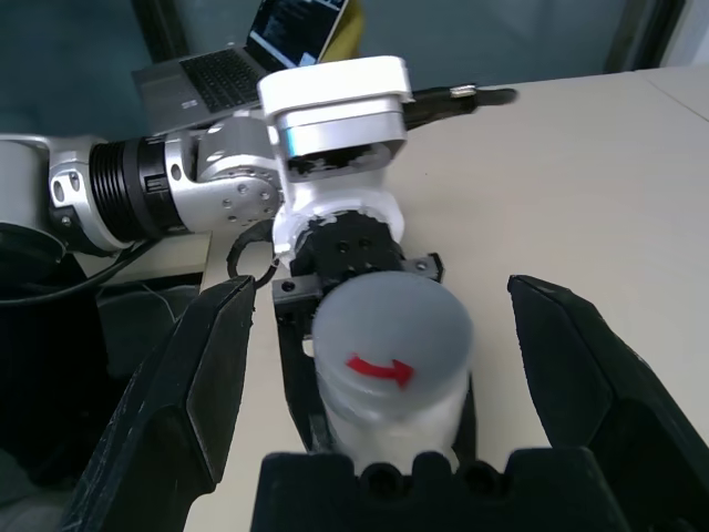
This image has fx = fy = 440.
Input: Relative to the laptop at pixel (193, 91), how far left/right, up/down and forward/back is the grey round cap at pixel (392, 335), using the camera's directions? A rough figure will do.
Output: Right by 22 centimeters, down by 25 centimeters, back by 46 centimeters.
Input: Considering the gripper fingers open to 3.4 centimeters, is the grey round cap at pixel (392, 335) too wide to fit between them?
Output: Yes.
